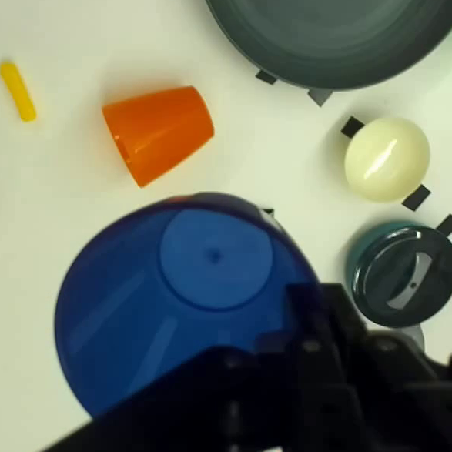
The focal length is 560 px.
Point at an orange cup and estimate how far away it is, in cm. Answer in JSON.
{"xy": [159, 122], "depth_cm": 47.7}
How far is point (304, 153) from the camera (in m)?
0.55
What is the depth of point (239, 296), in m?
0.18
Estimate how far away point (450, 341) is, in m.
0.64
